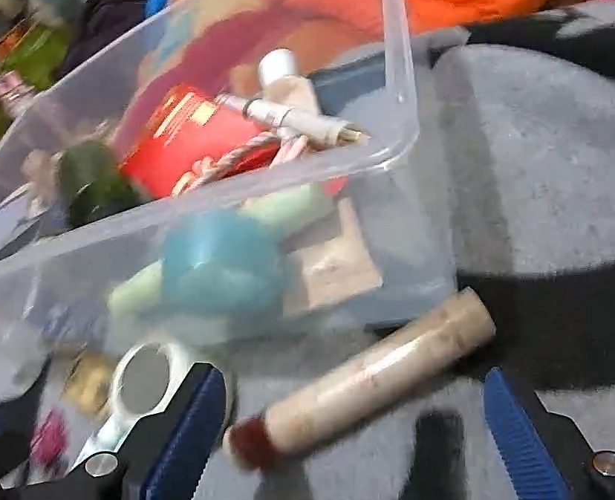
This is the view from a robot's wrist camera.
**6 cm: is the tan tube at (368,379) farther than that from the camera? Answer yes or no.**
yes

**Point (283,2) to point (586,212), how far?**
16.5 cm

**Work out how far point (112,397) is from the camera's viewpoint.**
14.0 cm

